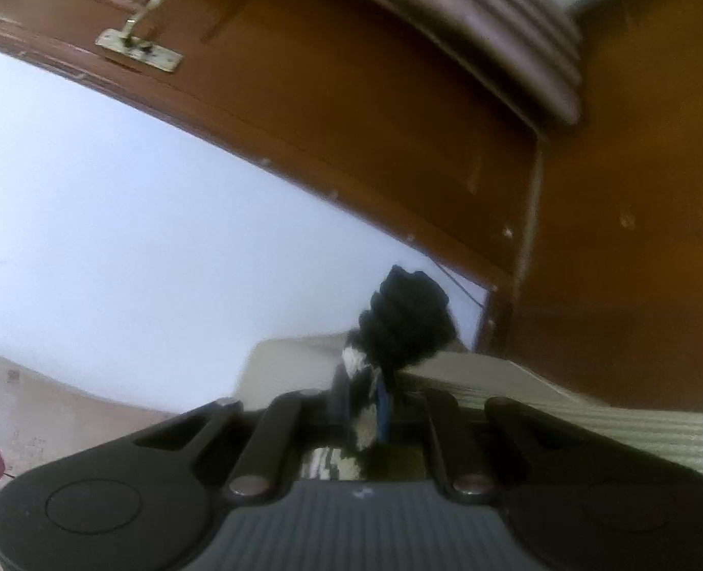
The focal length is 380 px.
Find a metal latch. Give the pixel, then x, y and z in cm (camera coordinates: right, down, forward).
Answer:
[139, 50], at (-34.6, -37.7, 45.4)

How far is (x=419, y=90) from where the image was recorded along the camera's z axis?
2.278 ft

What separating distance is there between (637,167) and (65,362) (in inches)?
42.15

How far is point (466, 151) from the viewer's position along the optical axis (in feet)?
2.460

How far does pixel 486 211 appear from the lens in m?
0.774

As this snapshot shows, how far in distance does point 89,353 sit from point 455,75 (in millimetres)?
883

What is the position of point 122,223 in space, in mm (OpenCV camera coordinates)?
(-322, -86, 459)

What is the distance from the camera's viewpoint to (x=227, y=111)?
0.525 meters

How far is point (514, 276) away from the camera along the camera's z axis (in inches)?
32.20

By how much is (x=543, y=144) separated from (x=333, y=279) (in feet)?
2.368

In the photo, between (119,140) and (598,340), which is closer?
(119,140)

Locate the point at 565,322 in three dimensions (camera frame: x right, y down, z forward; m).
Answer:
(0.431, 0.075, 0.678)

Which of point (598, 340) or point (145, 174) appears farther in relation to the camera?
point (598, 340)

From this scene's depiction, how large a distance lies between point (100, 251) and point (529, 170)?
934 millimetres

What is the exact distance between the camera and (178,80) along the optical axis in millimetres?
489

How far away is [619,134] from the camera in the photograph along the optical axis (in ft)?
2.142

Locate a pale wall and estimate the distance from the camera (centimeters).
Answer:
(137, 223), 47.0 centimeters

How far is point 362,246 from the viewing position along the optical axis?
626 mm

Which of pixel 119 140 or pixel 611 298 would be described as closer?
pixel 119 140

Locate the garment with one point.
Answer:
(408,315)
